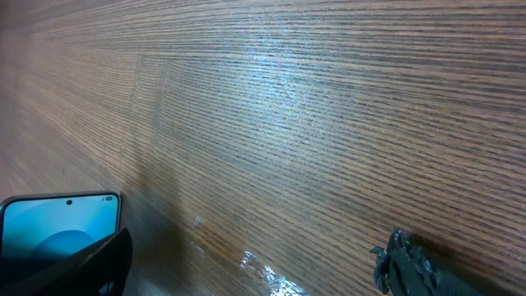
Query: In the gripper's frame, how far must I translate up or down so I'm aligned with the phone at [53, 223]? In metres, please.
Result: It's 0.032 m down in the gripper's frame.
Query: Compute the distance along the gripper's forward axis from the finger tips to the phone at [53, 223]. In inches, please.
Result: Around 1.9 in to go.
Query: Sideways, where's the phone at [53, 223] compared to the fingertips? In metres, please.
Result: 0.120 m left.
